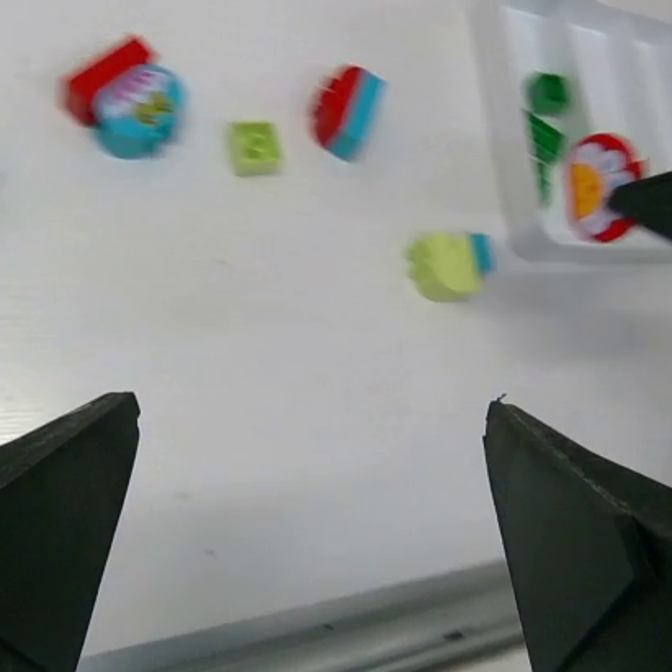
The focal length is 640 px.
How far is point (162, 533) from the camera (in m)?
0.40
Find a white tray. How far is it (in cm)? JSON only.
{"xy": [654, 82], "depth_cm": 71.7}
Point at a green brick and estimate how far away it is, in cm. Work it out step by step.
Pixel: (550, 98)
Edge pixels: (549, 74), (549, 115)
Size in the image = 115 − 74 = 41 px
Actual size ≈ 3.8 cm
Depth = focal length × actual size ÷ size in the image = 640 × 3.8 ÷ 41 = 59.3 cm
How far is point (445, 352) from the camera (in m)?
0.52
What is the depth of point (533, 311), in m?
0.57
